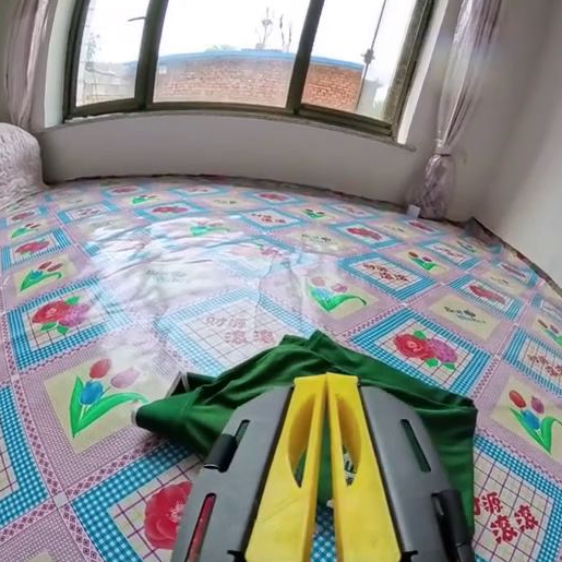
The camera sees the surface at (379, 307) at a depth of 73.0 centimeters.
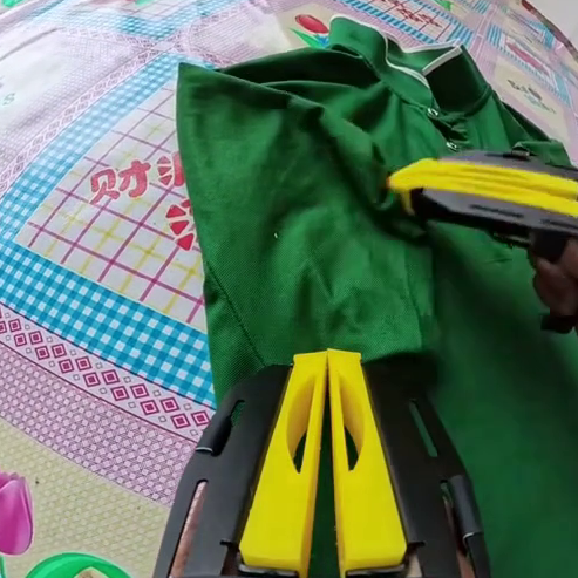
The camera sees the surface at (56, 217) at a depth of 18.7 centimeters.
